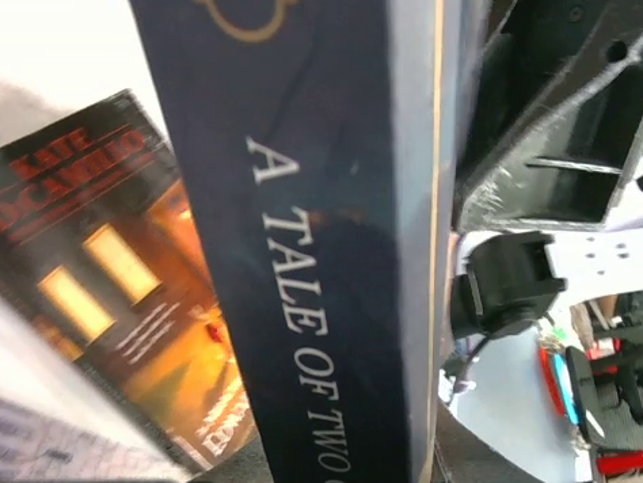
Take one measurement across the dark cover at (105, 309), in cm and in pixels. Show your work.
True span ≈ 17.5 cm
Opposite edges: (27, 136), (172, 456)
Span in the image = √((172 − 27)² + (456 − 136)²) = 351 px
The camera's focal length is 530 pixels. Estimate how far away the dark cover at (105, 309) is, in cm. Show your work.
Distance = focal length × true span ÷ span in the image = 530 × 17.5 ÷ 351 = 26.4 cm
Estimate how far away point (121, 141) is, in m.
0.295
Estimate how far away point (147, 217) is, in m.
0.295
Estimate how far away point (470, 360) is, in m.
0.558
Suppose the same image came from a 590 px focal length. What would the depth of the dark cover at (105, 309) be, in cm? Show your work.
Distance = focal length × true span ÷ span in the image = 590 × 17.5 ÷ 351 = 29.4 cm
